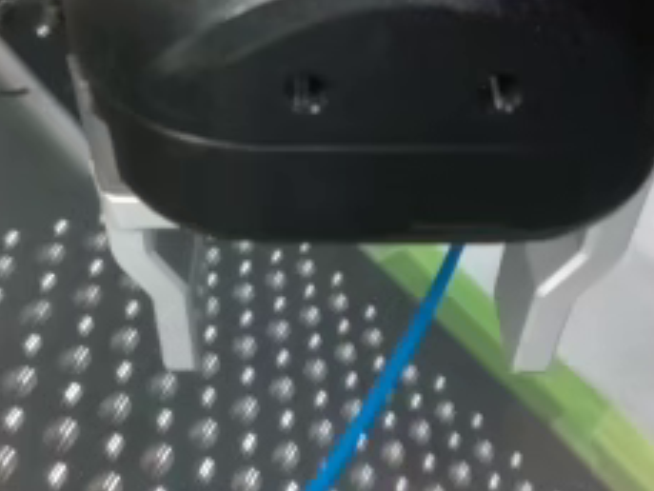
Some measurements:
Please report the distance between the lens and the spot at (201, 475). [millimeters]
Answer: That's 247 mm.
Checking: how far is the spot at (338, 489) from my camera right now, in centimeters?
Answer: The camera is 27.0 cm from the spot at (338, 489).
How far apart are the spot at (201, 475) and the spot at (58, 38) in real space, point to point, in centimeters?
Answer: Close to 21.8 cm.
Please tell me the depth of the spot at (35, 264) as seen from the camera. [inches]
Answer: That's 10.9 in.
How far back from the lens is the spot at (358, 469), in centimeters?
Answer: Around 28.2 cm.
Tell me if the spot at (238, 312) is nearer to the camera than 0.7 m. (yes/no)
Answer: yes
